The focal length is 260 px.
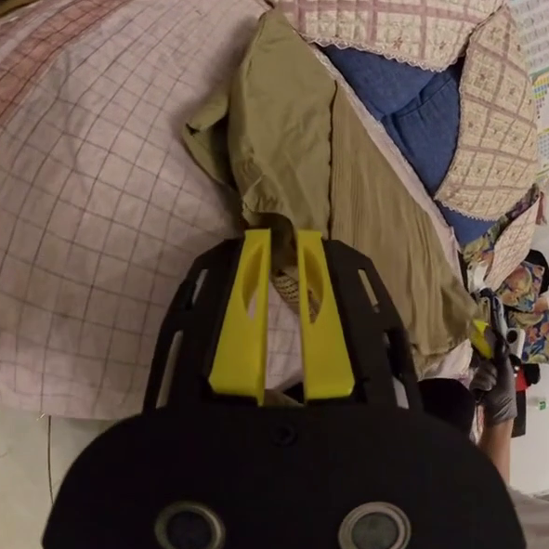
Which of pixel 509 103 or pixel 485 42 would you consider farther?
pixel 509 103

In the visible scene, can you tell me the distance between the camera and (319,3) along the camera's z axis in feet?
1.96

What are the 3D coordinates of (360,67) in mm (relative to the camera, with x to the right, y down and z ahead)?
(367, -871, 851)

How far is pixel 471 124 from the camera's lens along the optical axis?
3.607 ft

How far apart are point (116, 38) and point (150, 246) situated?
321mm

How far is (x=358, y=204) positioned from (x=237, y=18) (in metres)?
0.58

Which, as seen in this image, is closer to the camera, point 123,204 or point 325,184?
point 123,204

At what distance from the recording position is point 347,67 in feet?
2.87

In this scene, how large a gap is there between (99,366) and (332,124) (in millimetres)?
658

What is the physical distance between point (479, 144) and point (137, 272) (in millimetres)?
1902

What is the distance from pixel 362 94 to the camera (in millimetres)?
1008

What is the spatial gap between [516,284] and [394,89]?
4177 millimetres

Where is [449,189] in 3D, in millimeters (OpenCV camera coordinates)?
(1208, -548, 1497)

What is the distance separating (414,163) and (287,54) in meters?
1.26

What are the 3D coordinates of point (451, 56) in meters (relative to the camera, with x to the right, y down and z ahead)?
(0.902, -1.068, 0.823)

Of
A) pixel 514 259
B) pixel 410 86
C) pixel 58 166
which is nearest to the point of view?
pixel 58 166

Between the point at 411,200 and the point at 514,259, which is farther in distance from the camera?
the point at 514,259

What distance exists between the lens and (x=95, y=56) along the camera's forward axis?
22.0cm

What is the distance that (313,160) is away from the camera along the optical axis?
49.4 centimetres

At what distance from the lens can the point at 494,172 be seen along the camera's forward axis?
1.41 metres

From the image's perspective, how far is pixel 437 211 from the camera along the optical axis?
5.436ft

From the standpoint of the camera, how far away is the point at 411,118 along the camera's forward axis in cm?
115.7

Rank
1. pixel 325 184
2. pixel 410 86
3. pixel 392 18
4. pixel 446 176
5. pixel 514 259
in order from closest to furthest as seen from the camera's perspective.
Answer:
pixel 325 184 < pixel 392 18 < pixel 410 86 < pixel 446 176 < pixel 514 259
